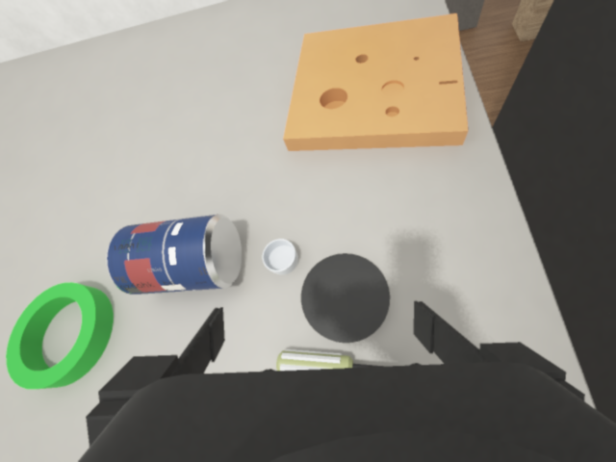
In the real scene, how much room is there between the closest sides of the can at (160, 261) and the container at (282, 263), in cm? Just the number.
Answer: 3.0
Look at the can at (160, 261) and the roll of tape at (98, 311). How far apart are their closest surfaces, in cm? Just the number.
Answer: 4.8
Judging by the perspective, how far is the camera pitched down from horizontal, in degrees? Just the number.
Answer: 63
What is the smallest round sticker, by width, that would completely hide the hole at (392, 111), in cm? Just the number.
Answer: 1.6
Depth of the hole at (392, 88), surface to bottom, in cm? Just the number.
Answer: 0.4
